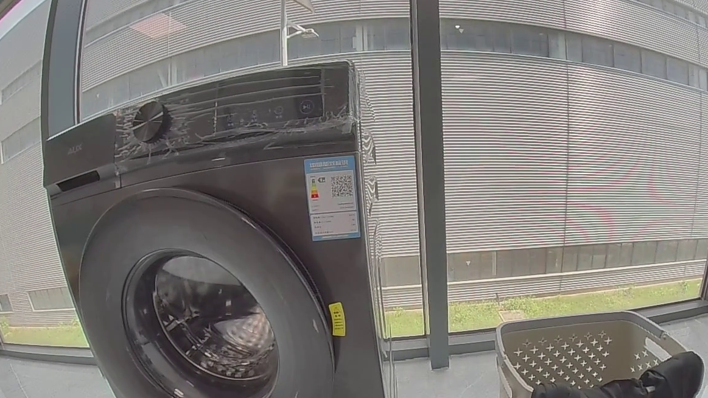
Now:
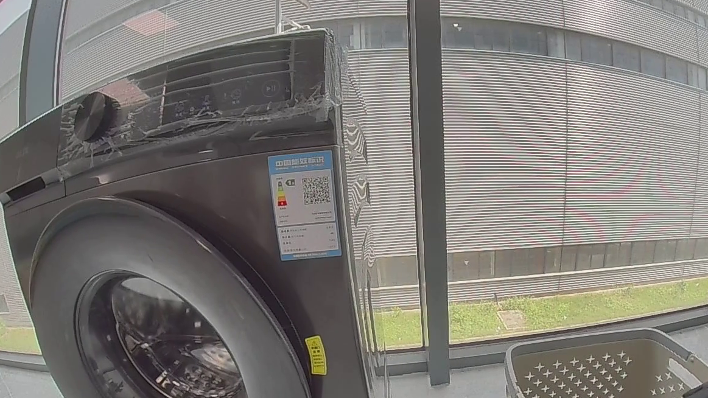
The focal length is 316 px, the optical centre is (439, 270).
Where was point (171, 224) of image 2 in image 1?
[226, 210]
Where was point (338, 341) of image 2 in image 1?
[355, 308]
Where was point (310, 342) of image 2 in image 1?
[332, 308]
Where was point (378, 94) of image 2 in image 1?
[382, 93]
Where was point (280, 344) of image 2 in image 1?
[311, 306]
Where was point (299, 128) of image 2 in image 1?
[329, 138]
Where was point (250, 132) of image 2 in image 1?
[290, 140]
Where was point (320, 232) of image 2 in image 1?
[344, 218]
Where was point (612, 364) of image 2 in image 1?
[593, 343]
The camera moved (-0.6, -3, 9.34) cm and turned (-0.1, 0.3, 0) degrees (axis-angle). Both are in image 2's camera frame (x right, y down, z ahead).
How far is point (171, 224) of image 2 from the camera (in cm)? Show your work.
Match in image 1: (226, 210)
Lens distortion: too large to triangulate
Estimated depth ≈ 24.8 cm
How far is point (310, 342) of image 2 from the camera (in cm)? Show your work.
Match in image 1: (332, 308)
Lens distortion: too large to triangulate
Estimated depth ≈ 35.2 cm
